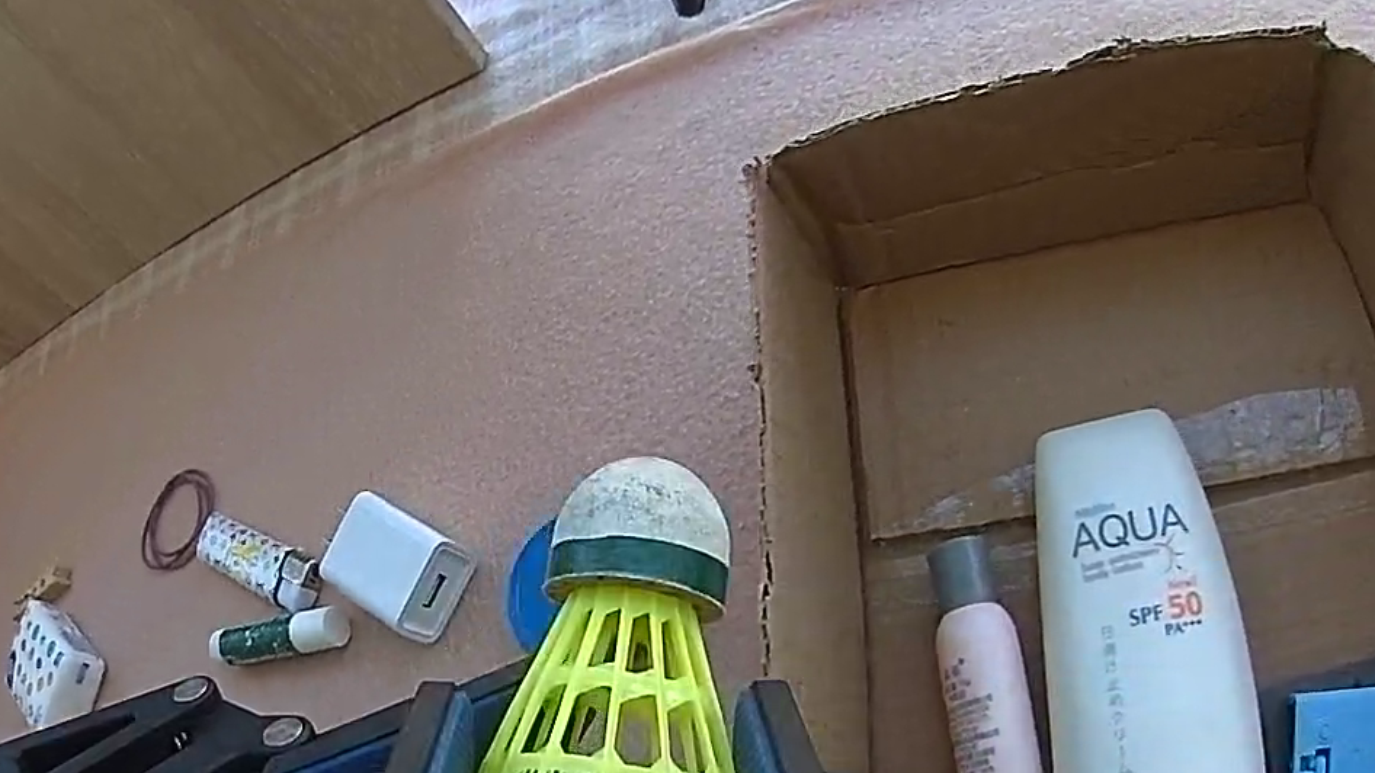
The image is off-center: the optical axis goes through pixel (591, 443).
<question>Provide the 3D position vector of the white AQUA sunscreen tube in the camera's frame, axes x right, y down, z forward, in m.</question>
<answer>(0.111, 0.050, 0.150)</answer>
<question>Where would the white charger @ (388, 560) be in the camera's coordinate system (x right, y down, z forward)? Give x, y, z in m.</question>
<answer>(-0.069, 0.027, 0.291)</answer>
